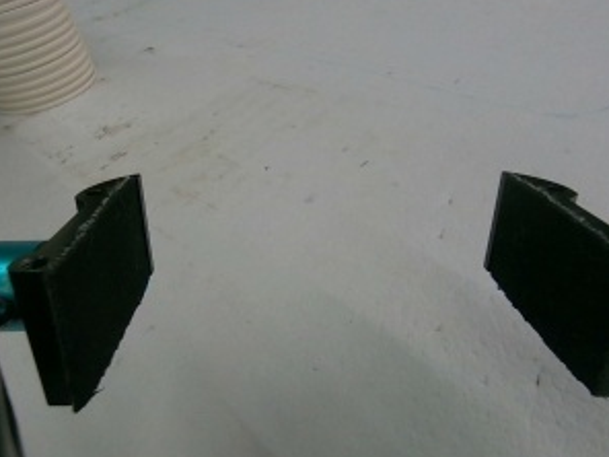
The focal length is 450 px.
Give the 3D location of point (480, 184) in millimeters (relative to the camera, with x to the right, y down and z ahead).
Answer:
(71, -18, 183)

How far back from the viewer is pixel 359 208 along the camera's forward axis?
18.0 centimetres

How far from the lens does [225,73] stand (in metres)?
0.29

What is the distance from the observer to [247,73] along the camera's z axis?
282 millimetres

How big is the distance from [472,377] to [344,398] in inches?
1.41

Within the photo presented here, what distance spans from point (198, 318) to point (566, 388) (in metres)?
0.11

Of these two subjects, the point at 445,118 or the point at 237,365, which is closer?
the point at 237,365

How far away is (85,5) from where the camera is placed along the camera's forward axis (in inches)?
17.44

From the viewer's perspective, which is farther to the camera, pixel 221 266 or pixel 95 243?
pixel 221 266

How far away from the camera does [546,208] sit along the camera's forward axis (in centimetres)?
8.9

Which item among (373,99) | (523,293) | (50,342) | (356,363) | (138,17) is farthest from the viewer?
(138,17)

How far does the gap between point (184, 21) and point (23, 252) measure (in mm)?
348

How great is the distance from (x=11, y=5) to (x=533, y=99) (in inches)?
11.22

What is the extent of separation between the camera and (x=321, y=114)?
0.23m

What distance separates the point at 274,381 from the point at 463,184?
110 mm

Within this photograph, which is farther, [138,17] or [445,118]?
[138,17]

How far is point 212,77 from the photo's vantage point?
0.927 feet

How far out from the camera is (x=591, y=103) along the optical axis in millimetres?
217

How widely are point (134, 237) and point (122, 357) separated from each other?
6.3 centimetres

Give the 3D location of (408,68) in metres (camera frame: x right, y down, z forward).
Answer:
(0.060, -0.093, 0.262)

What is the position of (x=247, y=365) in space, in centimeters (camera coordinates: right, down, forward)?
(-1.7, 4.1, 13.5)

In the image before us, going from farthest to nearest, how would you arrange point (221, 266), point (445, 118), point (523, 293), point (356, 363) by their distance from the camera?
1. point (445, 118)
2. point (221, 266)
3. point (356, 363)
4. point (523, 293)

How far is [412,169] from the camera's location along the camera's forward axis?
0.637 feet
